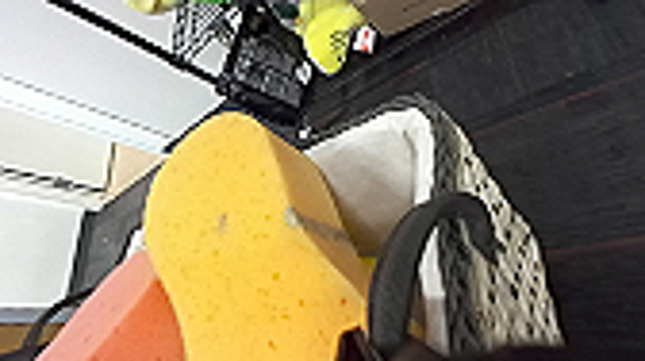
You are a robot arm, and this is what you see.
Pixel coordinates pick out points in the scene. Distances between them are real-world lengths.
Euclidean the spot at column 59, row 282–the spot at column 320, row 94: 286.6cm
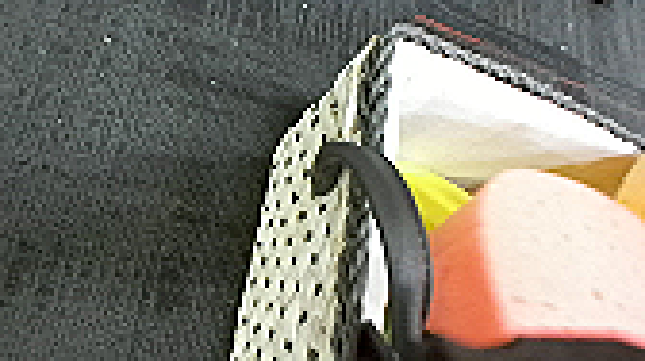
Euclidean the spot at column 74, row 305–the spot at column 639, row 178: 37.9cm
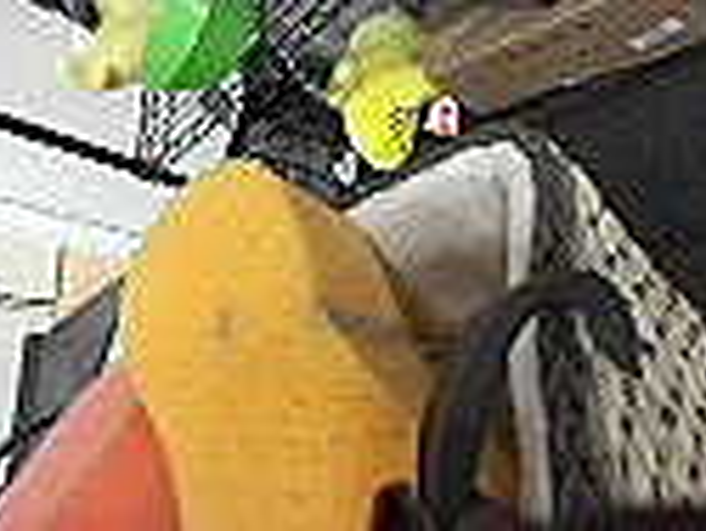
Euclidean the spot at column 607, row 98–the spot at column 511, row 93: 25.9cm
